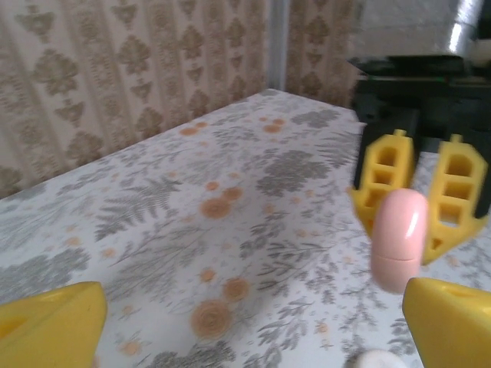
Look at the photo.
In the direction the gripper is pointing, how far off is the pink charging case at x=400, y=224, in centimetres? 3.6 centimetres
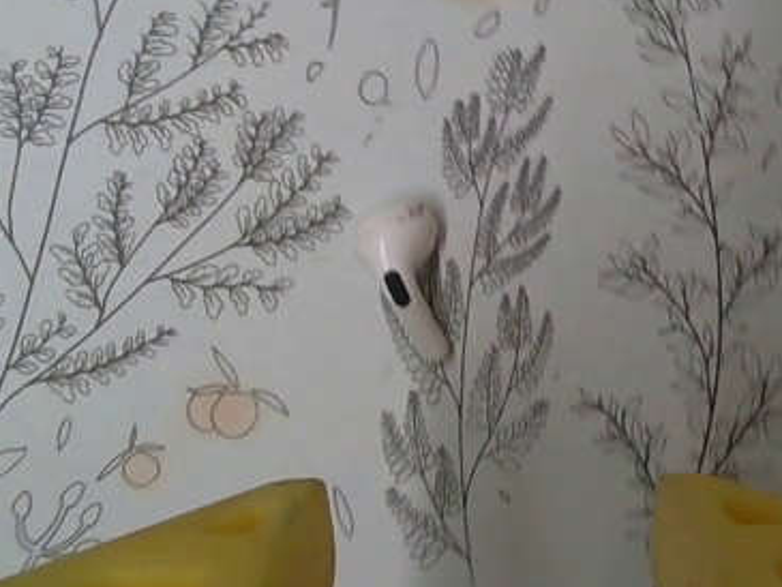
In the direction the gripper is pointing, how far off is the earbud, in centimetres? 6.8 centimetres
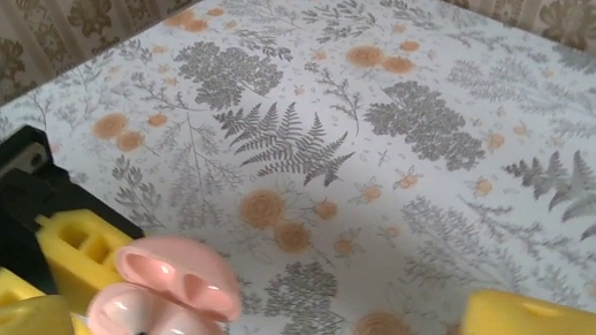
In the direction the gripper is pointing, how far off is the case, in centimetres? 4.1 centimetres
